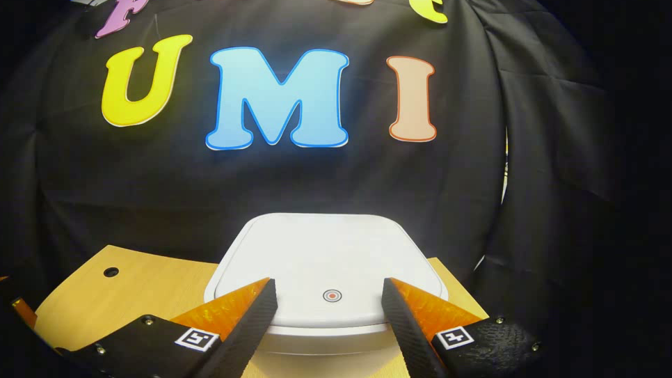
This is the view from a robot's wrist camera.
**Question:** Which is further off, the spot at (x=188, y=155) or the spot at (x=341, y=278)?
**Answer:** The spot at (x=188, y=155).

**Question:** Under 81 cm from the camera, the spot at (x=433, y=165)?
**Answer:** Yes.

**Question:** What's the depth to the spot at (x=422, y=344)?
**Answer:** 6.5 cm.

